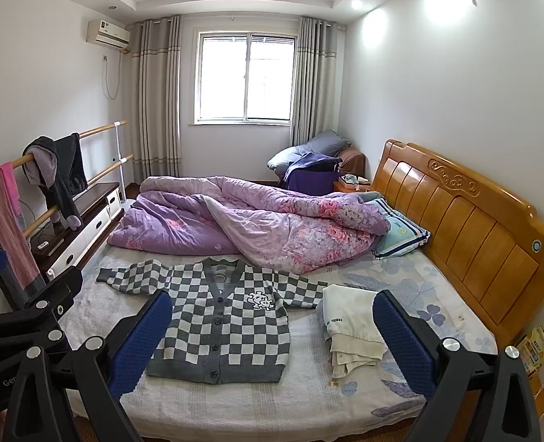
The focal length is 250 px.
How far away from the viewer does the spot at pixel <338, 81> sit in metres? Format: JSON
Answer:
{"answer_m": 3.20}
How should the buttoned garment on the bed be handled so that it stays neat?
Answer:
Lift it gently, keeping the fabric flat.
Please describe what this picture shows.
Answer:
The picture shows a bedroom in which a robot's gripper faces a bed with clothing laid on it, a bunched floral quilt, a brown headboard and a curtained window in the background.
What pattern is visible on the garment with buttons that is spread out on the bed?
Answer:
It has a dark and light checkered pattern.
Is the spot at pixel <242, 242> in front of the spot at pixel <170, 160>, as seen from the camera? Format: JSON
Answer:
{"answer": true}
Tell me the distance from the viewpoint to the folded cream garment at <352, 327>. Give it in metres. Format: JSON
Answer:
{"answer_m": 0.80}
